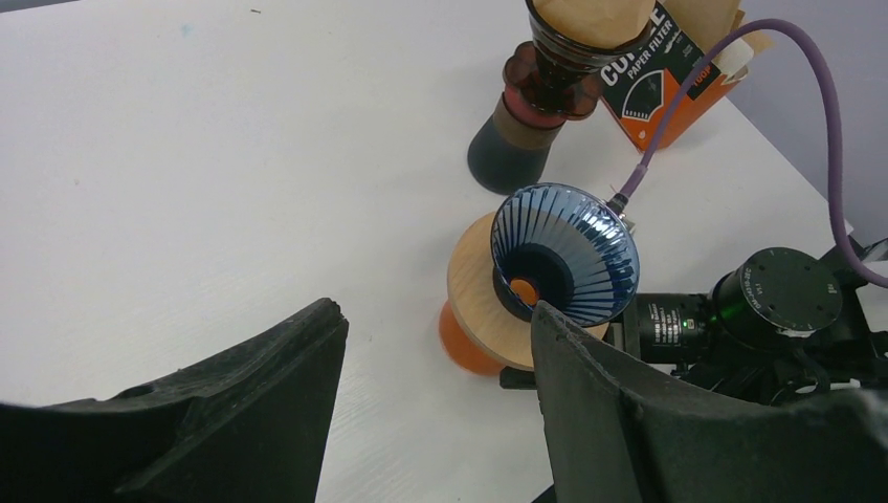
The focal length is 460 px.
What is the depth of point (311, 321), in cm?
11.9
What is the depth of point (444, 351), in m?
0.429
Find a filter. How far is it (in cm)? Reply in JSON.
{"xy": [562, 245], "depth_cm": 31.6}
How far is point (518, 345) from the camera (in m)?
0.294
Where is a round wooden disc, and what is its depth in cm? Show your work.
Position in the image: (491, 325)
Opposite edges: (464, 232), (505, 363)
Size in pixels = √((505 − 464)² + (363 − 232)²) = 137 px
Real size ≈ 9.5 cm
Depth = focal length × real size ÷ size in pixels = 460 × 9.5 ÷ 137 = 31.9 cm
